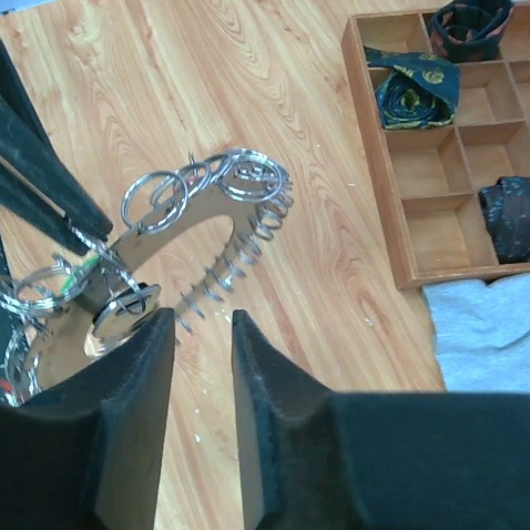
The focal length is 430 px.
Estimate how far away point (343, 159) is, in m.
0.529
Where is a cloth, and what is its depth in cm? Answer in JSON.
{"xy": [417, 99], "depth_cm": 50.2}
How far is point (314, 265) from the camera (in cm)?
48.8
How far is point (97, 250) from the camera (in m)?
0.118
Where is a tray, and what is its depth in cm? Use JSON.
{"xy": [429, 172], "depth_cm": 51.7}
